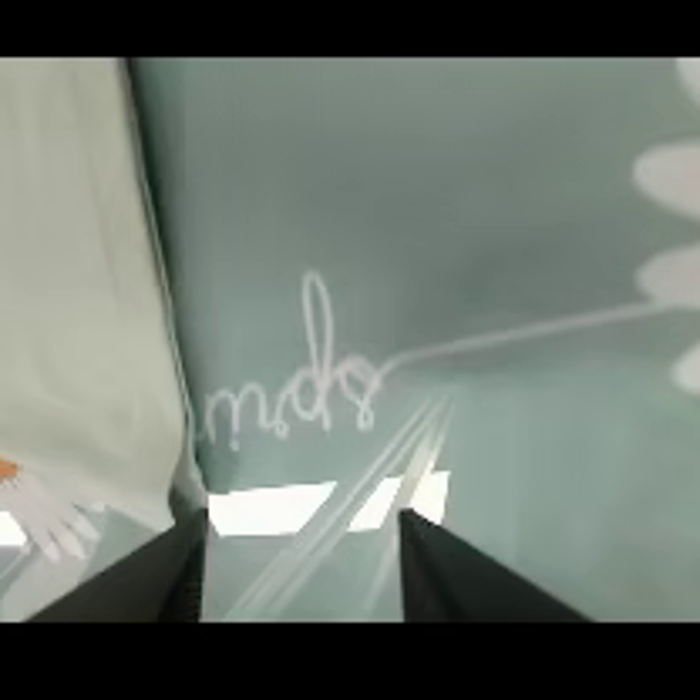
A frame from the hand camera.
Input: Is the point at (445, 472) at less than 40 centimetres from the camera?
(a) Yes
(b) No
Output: (a)
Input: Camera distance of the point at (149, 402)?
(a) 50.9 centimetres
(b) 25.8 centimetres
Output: (b)
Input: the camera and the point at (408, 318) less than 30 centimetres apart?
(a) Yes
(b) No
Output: (a)
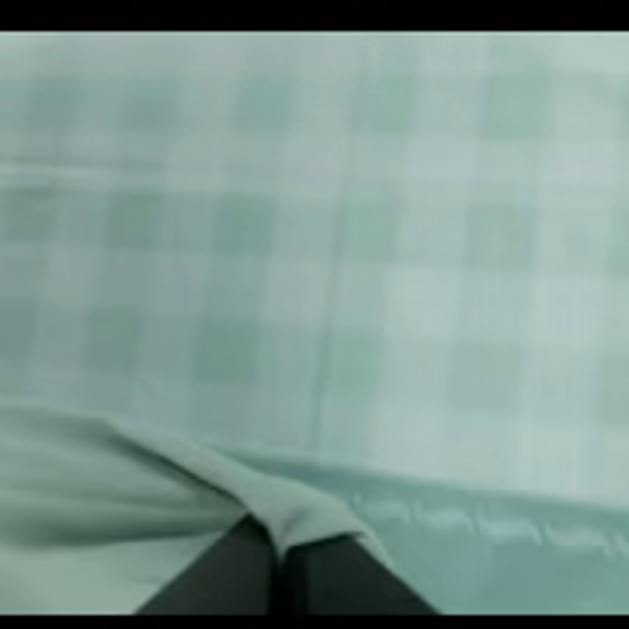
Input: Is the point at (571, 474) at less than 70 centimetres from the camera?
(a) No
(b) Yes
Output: (b)
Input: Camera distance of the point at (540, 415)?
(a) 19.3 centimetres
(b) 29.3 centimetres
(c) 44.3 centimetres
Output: (c)
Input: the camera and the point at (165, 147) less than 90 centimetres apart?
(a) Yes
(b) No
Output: (a)
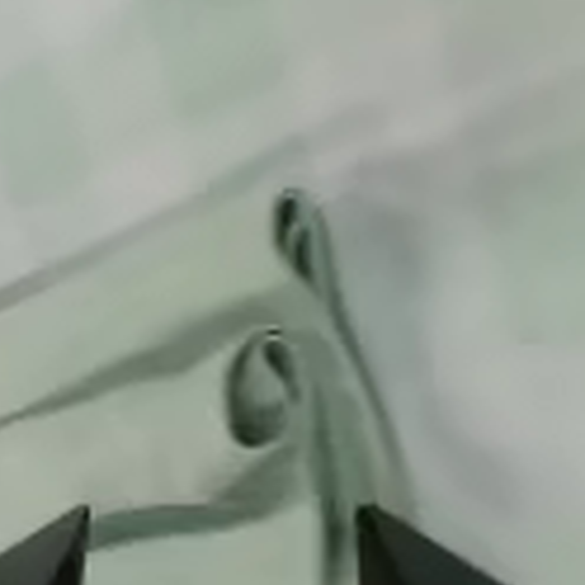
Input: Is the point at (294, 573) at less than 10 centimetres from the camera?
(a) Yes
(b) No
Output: (b)
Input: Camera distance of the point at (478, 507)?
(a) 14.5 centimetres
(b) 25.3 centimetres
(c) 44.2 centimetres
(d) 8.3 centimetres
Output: (b)
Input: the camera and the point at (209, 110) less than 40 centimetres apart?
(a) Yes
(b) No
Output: (a)
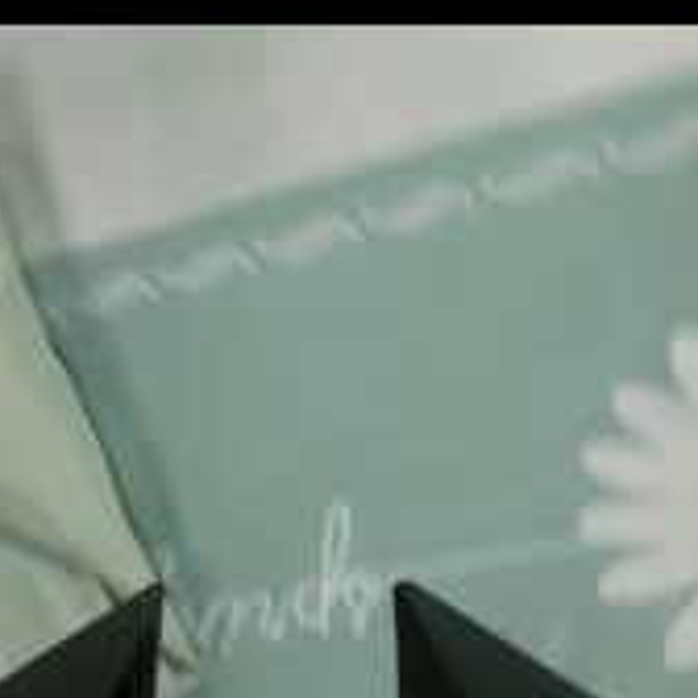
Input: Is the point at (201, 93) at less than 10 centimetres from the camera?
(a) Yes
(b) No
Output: (b)
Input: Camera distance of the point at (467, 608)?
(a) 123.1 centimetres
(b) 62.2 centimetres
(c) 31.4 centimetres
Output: (c)
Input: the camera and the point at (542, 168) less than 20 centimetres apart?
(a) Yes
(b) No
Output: (b)
